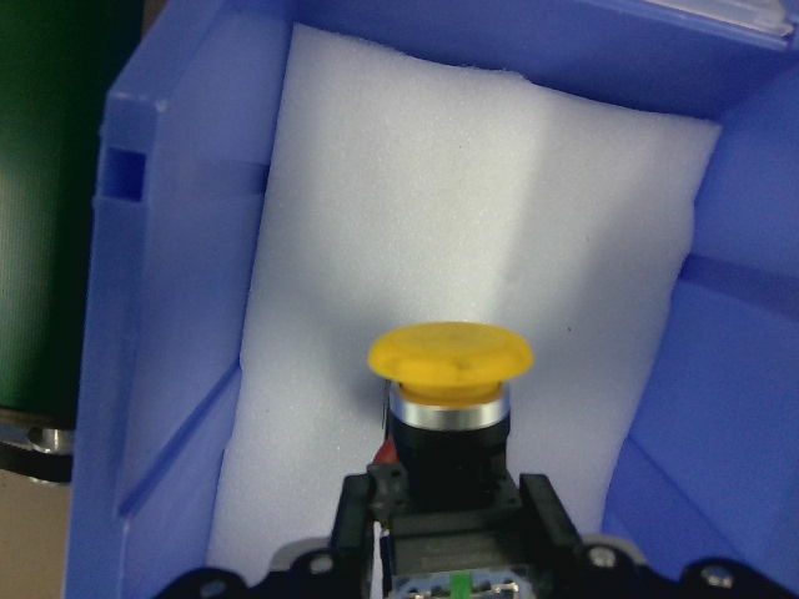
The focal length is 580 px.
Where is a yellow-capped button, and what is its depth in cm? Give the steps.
Pixel: (453, 365)
Edge pixels: (370, 364), (531, 364)
Size in the image = 531 − 370 = 161 px
True size ≈ 4.6 cm
Distance = focal length × true size ÷ size in the image = 580 × 4.6 ÷ 161 = 16.6 cm
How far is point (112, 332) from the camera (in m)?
0.13
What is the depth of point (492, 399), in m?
0.15
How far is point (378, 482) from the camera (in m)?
0.15
